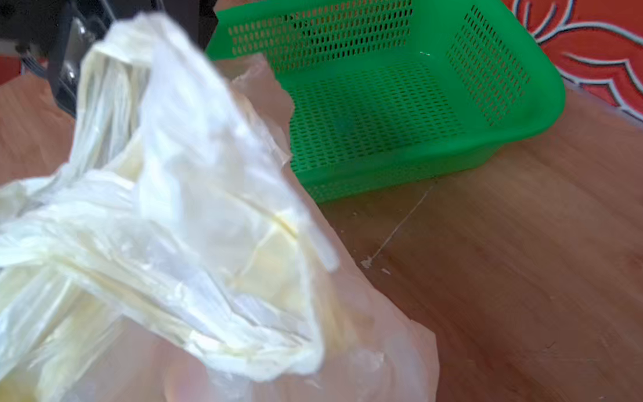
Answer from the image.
> Depth reading at the spot at x=2, y=1?
13.0cm
> Of the spot at x=555, y=235 and the spot at x=4, y=263, which lies nearer to the camera?
The spot at x=4, y=263
> Is it the case that the spot at x=477, y=58 is closer to the camera than the spot at x=45, y=11? Return a boolean.
False
> What is the distance between the camera and the spot at x=402, y=33?
56.9cm
> What's the range from the camera to the spot at x=353, y=149?
49.4cm
> how far the spot at x=477, y=58 from the spot at x=555, y=235
21.3cm
